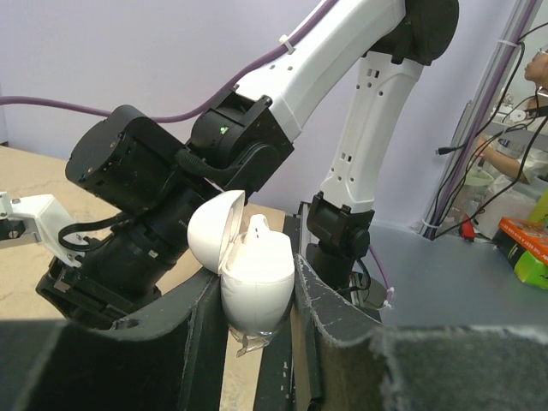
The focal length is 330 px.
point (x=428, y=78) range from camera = 66 cm
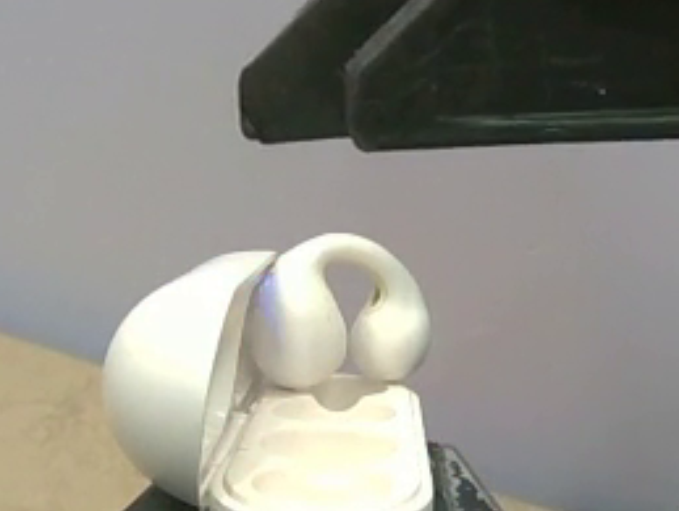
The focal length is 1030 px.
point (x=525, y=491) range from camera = 78 cm
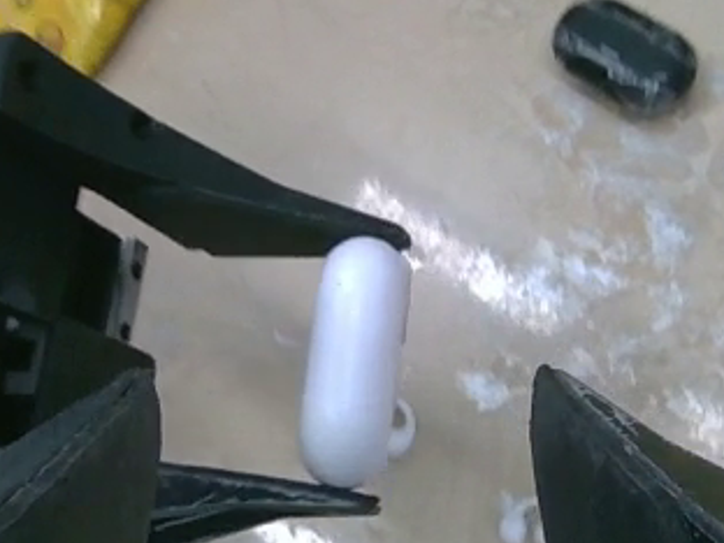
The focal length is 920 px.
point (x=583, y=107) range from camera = 42 cm
